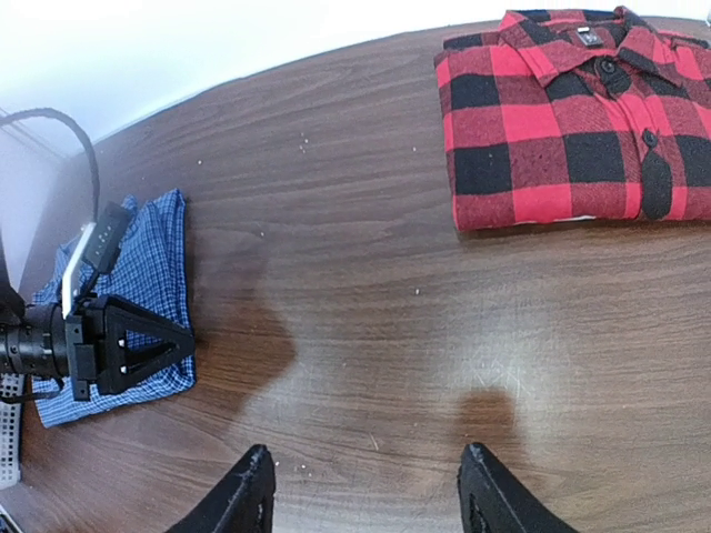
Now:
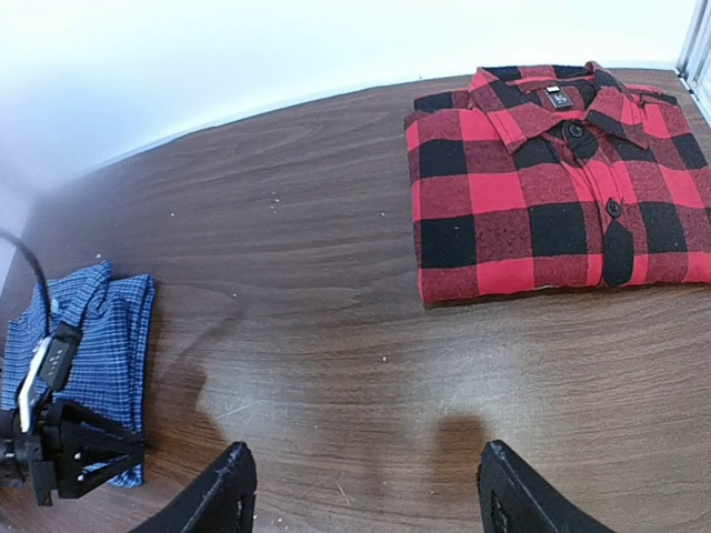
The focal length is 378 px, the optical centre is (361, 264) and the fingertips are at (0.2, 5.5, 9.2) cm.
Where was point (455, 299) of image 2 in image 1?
[490, 228]
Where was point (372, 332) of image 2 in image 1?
[405, 265]
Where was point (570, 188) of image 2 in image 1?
[605, 118]
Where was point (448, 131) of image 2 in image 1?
[479, 66]
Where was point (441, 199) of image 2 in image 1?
[474, 128]
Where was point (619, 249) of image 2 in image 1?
[657, 179]
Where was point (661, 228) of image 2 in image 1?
[698, 161]
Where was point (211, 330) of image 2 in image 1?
[238, 270]
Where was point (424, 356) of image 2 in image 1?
[459, 289]
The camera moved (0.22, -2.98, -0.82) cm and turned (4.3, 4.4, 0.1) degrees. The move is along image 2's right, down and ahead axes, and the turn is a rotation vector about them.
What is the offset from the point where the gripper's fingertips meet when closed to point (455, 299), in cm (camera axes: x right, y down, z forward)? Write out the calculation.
Same point in image 1: (490, 228)
Lens distortion: small
With the camera's turn undone = (490, 228) rotated by (-4.3, -4.4, -0.1) degrees = (458, 257)
Disparity in y = 257 - 299 = -42 px
Pixels from centre = 257 - 264 = -7 px
Depth = (focal length × move down - pixels from centre × move ahead) / disparity = (378 × (-2.98) - (-7) × (-0.82)) / (-42) = (-1126.44 - 5.74) / (-42) = -1132.18 / (-42) = 27.0 cm
Right of the camera ≈ 6.9 cm
Down from the camera ≈ 2.6 cm
Offset = (right, down, depth) - fingertips = (6.9, 2.6, 27.0) - (0.2, 5.5, 9.2) = (6.7, -2.9, 17.8) cm
Between the fingers? no
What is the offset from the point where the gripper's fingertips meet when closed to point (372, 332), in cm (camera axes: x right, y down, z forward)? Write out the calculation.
Same point in image 1: (405, 265)
Lens distortion: small
With the camera's turn undone = (405, 265) rotated by (-4.3, -4.4, -0.1) degrees = (376, 293)
Disparity in y = 293 - 332 = -39 px
Pixels from centre = 293 - 264 = 29 px
Depth = (focal length × move down - pixels from centre × move ahead) / disparity = (378 × (-2.98) - 29 × (-0.82)) / (-39) = (-1126.44 - (-23.78)) / (-39) = -1102.66 / (-39) = 28.3 cm
Right of the camera = (x - centre x) × depth / focal length = (372 - 361) × 28.3 / 378 = 0.8 cm
Down from the camera = (y - centre y) × depth / focal length = (332 - 264) × 28.3 / 378 = 5.1 cm
Offset = (right, down, depth) - fingertips = (0.8, 5.1, 28.3) - (0.2, 5.5, 9.2) = (0.6, -0.4, 19.1) cm
Between the fingers? no
